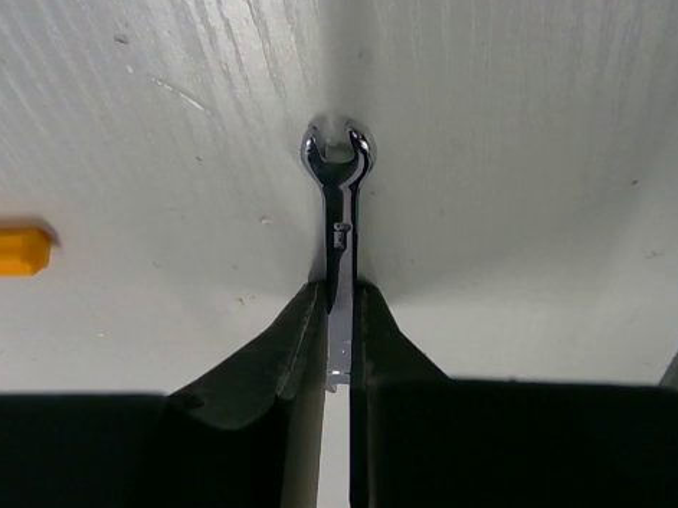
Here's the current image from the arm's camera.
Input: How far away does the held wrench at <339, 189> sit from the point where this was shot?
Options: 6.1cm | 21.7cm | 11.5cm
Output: 11.5cm
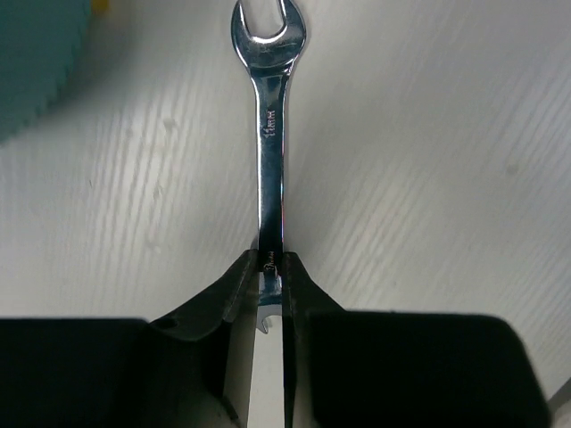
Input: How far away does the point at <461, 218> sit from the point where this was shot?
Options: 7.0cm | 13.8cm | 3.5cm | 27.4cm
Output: 13.8cm
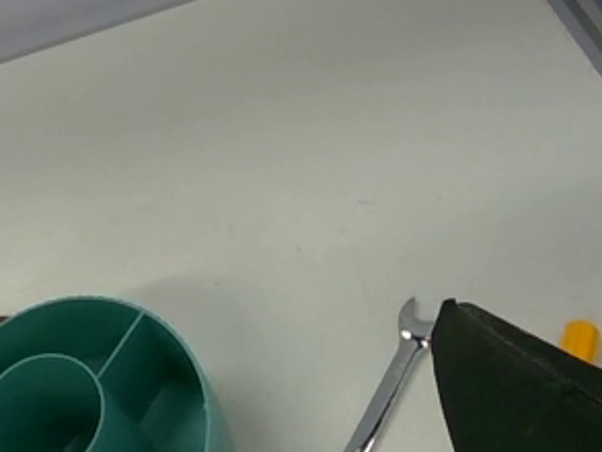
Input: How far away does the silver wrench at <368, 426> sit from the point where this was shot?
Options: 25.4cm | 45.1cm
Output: 45.1cm
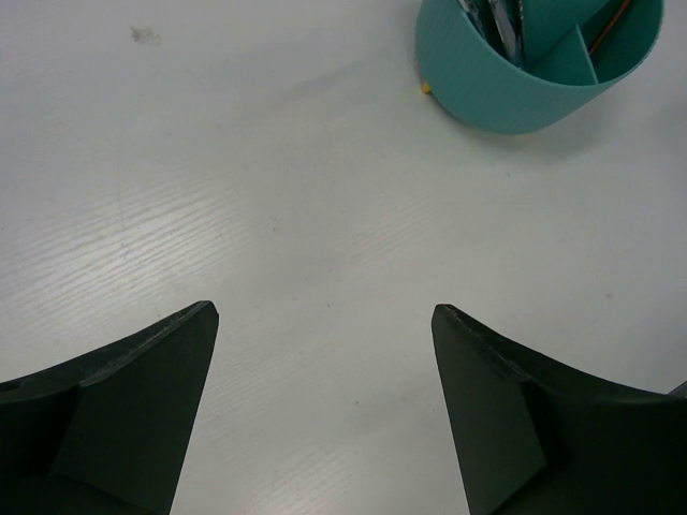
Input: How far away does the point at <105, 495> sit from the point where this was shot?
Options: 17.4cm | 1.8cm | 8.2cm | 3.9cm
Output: 8.2cm
